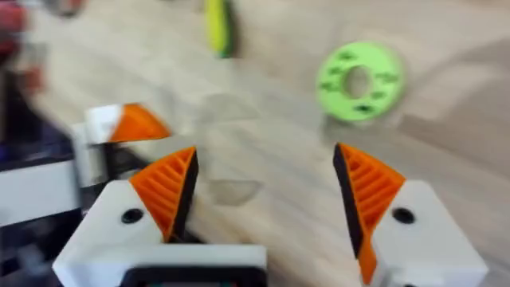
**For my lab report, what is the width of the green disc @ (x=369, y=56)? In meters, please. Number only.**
0.094

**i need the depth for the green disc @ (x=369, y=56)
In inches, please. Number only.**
12.6

